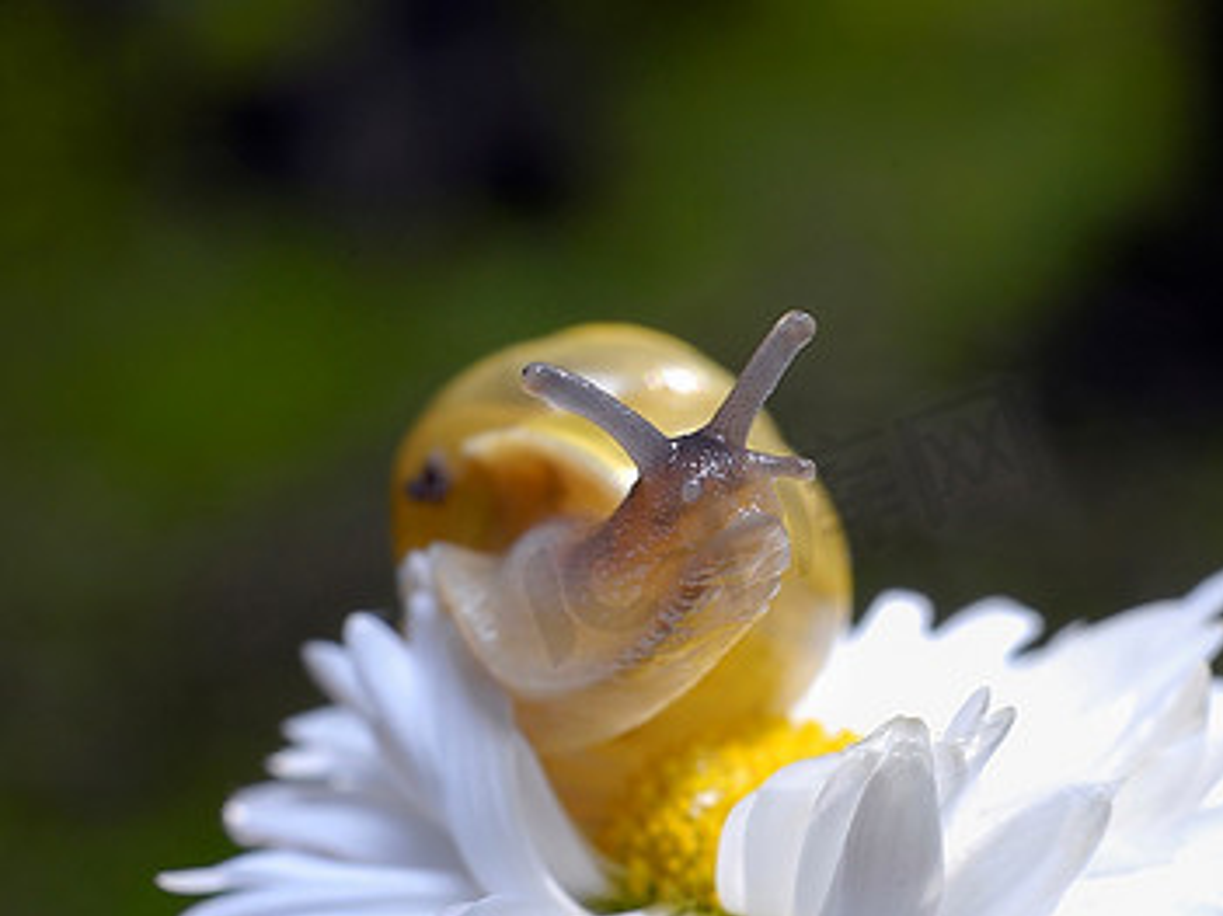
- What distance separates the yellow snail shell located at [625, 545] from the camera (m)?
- About 0.100m
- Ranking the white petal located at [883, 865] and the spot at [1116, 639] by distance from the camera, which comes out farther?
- The spot at [1116, 639]
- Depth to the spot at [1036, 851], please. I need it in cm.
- About 9.3cm
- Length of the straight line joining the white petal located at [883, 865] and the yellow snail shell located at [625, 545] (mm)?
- About 16mm
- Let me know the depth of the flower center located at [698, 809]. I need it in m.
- About 0.106m
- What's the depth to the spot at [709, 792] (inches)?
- About 4.2in
